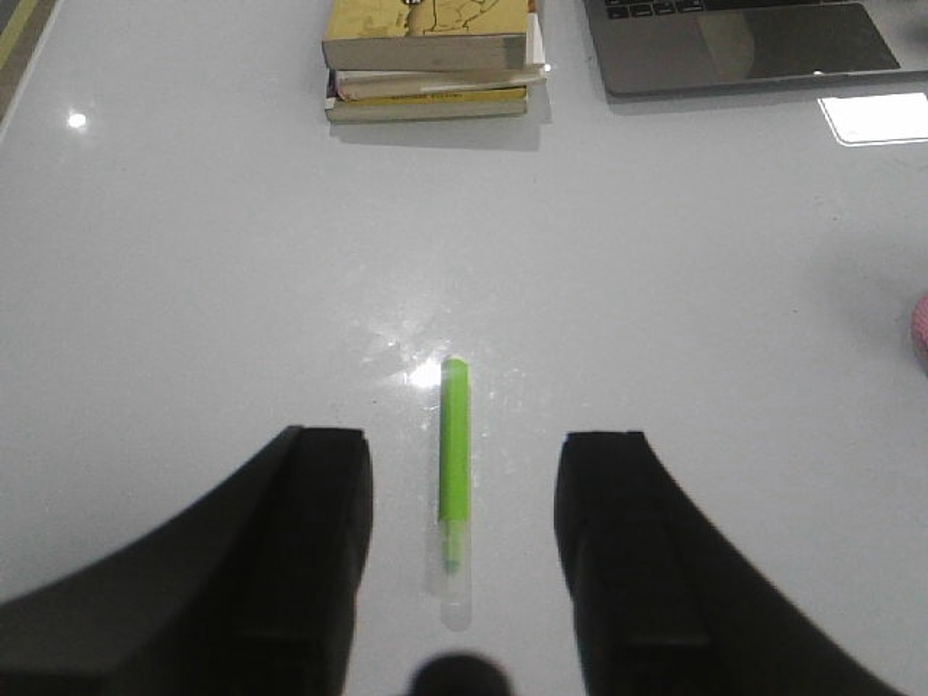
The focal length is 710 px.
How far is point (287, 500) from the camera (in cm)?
9.8
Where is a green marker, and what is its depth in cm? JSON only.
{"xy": [456, 383], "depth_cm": 40.0}
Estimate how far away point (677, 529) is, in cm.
8.9
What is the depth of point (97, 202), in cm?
51.4
